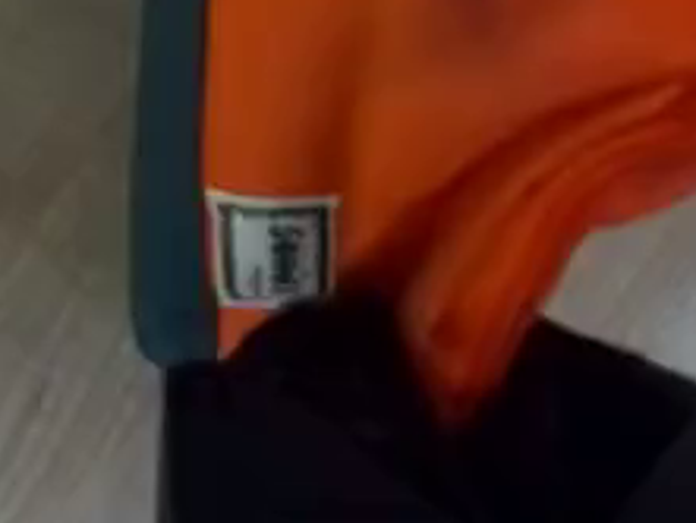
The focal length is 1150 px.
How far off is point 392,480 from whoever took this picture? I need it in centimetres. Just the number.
14.3
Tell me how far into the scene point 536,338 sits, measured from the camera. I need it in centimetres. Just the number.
17.7
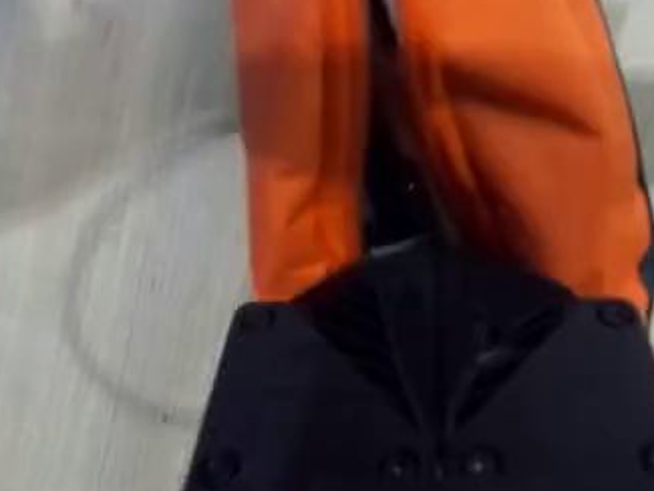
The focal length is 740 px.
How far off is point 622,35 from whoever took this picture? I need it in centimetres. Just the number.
21.5
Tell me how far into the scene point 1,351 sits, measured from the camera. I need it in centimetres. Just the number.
28.3
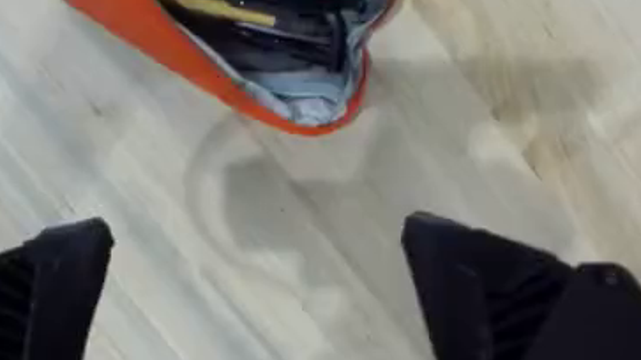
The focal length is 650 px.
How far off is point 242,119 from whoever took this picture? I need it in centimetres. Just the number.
43.9
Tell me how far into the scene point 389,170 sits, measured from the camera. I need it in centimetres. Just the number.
44.6
